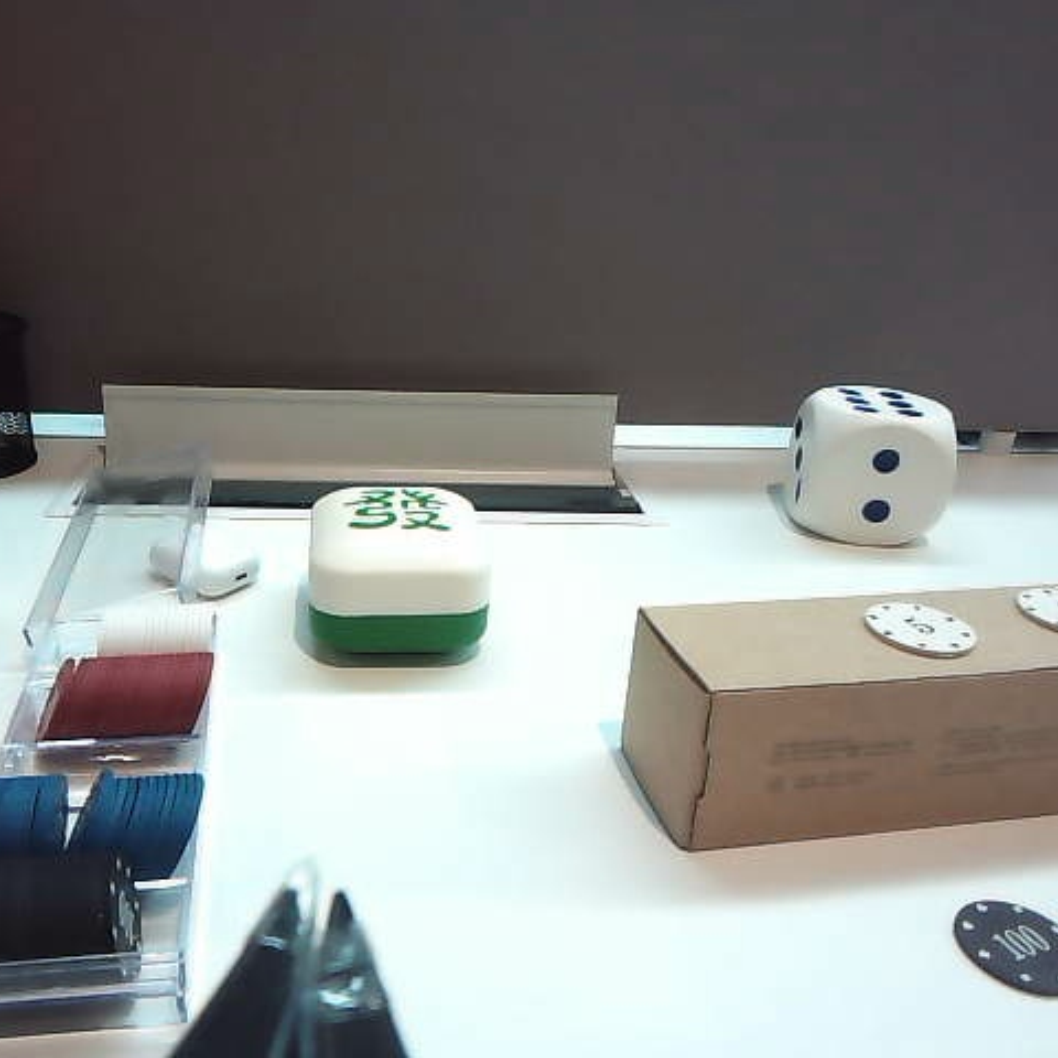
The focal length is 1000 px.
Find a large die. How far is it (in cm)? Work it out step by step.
Location: (869, 446)
Opposite edges: (862, 544), (881, 389)
Span in pixels = √((881 − 862)² + (544 − 389)²) = 156 px
True span ≈ 10.0 cm
Distance from the camera = focal length × true span / span in pixels = 1000 × 10.0 / 156 = 64.1 cm
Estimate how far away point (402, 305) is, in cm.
71.9
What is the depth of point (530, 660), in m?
0.486
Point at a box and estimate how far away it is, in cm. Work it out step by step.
Location: (776, 726)
Opposite edges: (852, 598), (864, 831)
Span in pixels = √((864 − 852)² + (831 − 598)²) = 233 px
True span ≈ 8.9 cm
Distance from the camera = focal length × true span / span in pixels = 1000 × 8.9 / 233 = 38.2 cm
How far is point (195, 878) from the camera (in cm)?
34.7
